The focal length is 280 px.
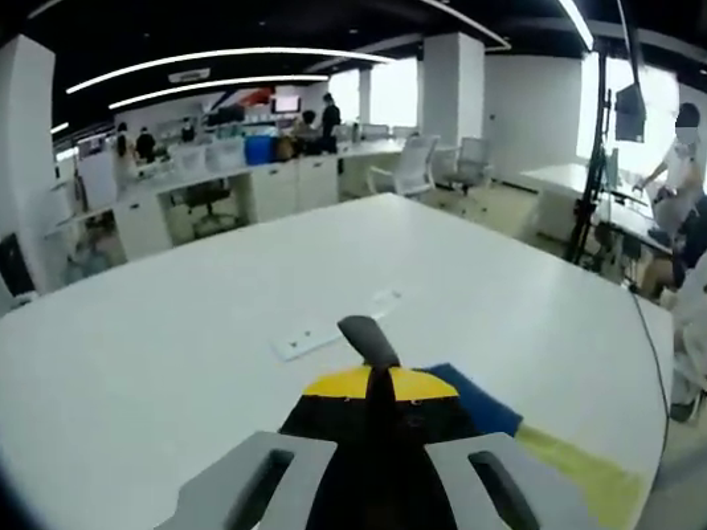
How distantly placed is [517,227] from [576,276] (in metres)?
2.564

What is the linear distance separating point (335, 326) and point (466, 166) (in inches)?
133.54

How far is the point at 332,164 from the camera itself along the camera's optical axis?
2.395 meters

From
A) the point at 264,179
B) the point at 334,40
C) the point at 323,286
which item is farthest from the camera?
the point at 334,40

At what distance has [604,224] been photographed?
561 millimetres

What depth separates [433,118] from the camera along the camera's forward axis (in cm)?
383.2

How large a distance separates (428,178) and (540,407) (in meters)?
2.357

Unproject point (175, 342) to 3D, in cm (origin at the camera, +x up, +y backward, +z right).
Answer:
(-14.8, -43.6, -33.6)

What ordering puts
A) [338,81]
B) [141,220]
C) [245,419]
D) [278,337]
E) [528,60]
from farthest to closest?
[338,81] > [528,60] > [141,220] > [278,337] > [245,419]

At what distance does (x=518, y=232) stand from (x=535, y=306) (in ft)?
8.580

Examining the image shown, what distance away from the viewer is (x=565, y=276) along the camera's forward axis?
56.6cm

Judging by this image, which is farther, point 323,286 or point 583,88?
point 583,88

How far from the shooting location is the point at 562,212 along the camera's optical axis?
7.379ft

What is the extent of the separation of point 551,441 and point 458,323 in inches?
10.65

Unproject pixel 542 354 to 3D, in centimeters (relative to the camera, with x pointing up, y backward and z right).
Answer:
(-15.7, -37.6, 31.1)

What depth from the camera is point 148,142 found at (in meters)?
4.195

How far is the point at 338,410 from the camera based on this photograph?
82 millimetres

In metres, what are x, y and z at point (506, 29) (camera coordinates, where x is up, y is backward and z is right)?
(3.604, -2.673, 2.266)

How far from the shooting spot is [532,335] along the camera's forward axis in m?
0.418

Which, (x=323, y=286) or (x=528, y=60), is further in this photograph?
(x=528, y=60)

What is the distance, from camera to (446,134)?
12.330 feet

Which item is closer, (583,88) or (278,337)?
(278,337)

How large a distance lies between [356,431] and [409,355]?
1.211 ft
